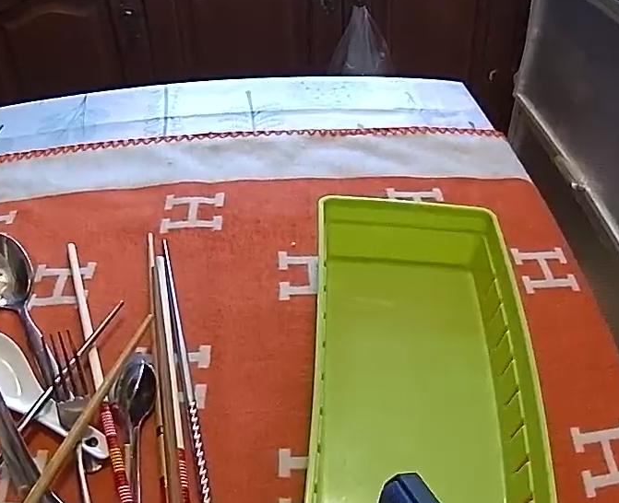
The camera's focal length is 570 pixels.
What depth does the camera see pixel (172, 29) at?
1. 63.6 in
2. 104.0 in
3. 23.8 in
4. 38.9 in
4
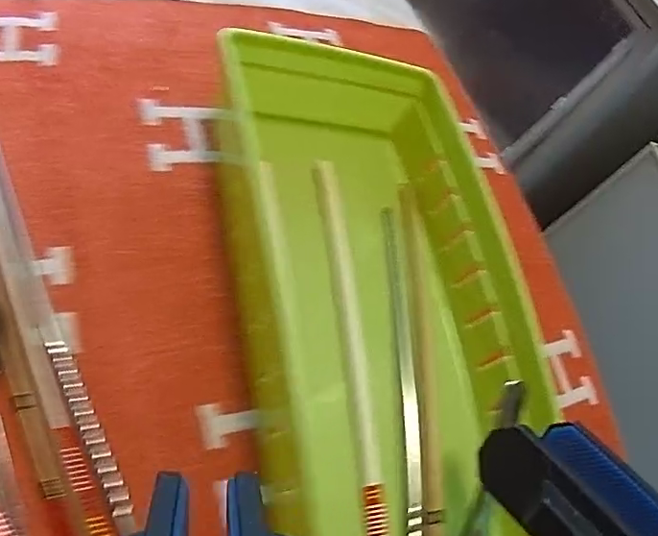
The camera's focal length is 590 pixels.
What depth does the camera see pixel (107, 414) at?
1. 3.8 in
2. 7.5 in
2
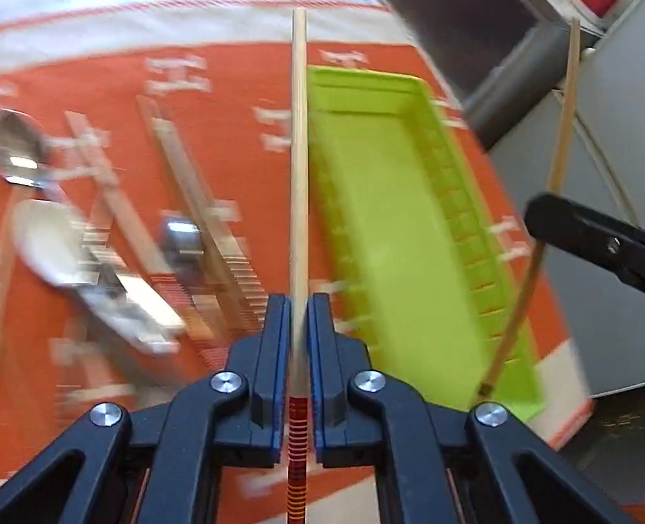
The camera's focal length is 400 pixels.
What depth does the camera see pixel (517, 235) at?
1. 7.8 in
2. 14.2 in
2
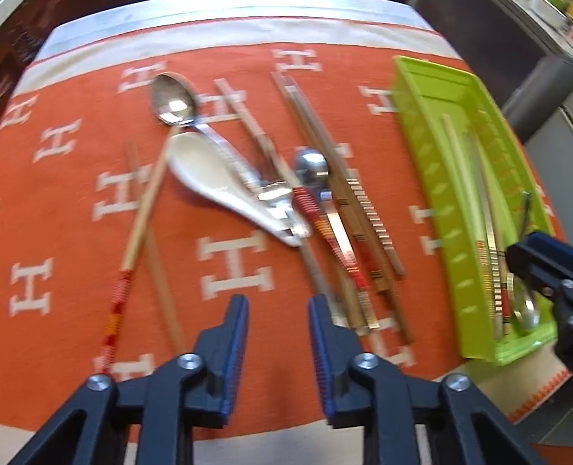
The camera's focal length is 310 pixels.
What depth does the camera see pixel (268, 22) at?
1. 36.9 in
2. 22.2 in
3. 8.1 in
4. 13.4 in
4
